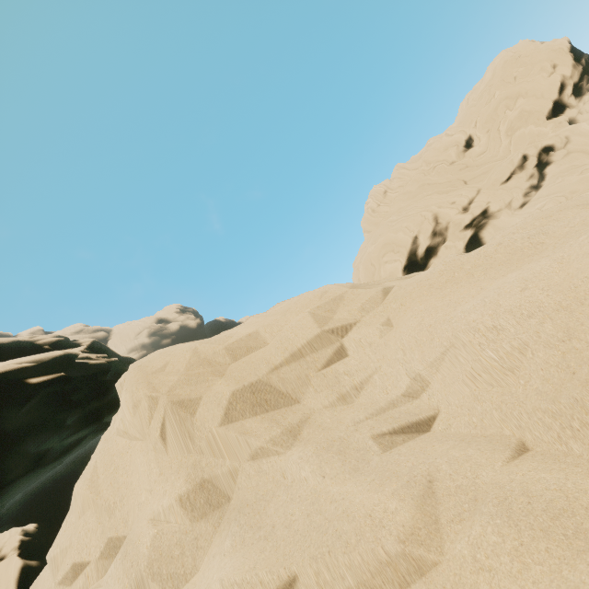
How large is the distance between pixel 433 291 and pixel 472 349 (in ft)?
2.20

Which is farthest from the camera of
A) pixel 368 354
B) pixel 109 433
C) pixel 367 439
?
pixel 109 433

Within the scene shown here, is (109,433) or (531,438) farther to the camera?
(109,433)

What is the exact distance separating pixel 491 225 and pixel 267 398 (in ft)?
125

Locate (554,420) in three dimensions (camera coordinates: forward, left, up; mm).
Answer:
(1152, -1017, -492)

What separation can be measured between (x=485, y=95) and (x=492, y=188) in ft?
53.8

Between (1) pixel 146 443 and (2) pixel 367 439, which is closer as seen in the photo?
(2) pixel 367 439

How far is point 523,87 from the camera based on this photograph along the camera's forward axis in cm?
3494

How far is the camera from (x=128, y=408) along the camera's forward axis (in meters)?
2.68

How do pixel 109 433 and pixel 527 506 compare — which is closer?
pixel 527 506

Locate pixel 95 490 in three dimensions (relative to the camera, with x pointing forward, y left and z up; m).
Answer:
(2.55, 1.73, -1.69)

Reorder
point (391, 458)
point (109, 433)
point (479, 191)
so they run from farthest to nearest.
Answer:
1. point (479, 191)
2. point (109, 433)
3. point (391, 458)

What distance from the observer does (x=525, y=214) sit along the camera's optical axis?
101ft

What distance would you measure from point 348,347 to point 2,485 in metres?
15.2

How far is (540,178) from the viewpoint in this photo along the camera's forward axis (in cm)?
3197

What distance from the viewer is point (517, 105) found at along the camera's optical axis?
35.0 meters

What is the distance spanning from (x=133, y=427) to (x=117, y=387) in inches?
55.4

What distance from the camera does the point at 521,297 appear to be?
1416 millimetres

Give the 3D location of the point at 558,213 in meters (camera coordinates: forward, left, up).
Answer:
(2.23, -1.99, 0.62)

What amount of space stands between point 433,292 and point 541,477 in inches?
48.0

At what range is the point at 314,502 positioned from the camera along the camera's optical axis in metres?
1.39

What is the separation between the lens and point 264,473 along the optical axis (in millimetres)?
1749

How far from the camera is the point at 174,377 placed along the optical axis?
8.33ft
